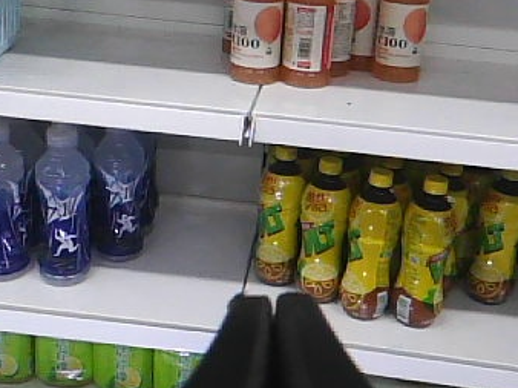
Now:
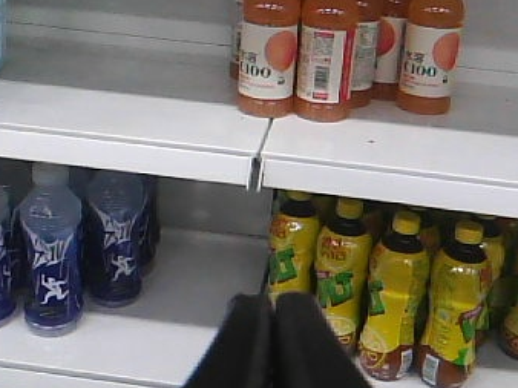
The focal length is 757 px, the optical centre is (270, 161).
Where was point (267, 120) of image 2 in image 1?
[256, 86]
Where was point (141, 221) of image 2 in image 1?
[143, 185]
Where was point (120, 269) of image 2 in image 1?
[124, 226]
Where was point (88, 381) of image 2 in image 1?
[98, 322]
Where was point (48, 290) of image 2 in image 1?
[60, 243]
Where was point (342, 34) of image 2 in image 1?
[323, 9]
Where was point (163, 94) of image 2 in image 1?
[162, 65]
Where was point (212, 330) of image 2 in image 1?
[208, 281]
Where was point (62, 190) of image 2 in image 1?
[73, 153]
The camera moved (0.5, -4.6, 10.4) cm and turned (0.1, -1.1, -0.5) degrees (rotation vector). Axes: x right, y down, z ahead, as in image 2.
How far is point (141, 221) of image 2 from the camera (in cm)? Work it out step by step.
In image 1: (143, 185)
Lens distortion: small
Corrected for the turn = (143, 185) rotated by (-0.1, 1.1, 0.5) degrees = (158, 185)
Disparity in y = 185 - 221 = -36 px
Pixels from centre = 185 - 161 = 24 px
Depth = (focal length × move down - pixels from centre × move ahead) / disparity = (757 × (-4.6) - 24 × 10.4) / (-36) = (-3482.2 - 249.6) / (-36) = -3731.8 / (-36) = 103.7 cm
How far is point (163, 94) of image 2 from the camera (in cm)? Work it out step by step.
In image 1: (162, 65)
Lens distortion: small
Corrected for the turn = (162, 65) rotated by (-0.1, 1.1, 0.5) degrees = (178, 66)
Disparity in y = 66 - 94 = -28 px
Pixels from centre = 66 - 161 = -95 px
Depth = (focal length × move down - pixels from centre × move ahead) / disparity = (757 × (-4.6) - (-95) × 10.4) / (-28) = (-3482.2 - (-988)) / (-28) = -2494.2 / (-28) = 89.1 cm
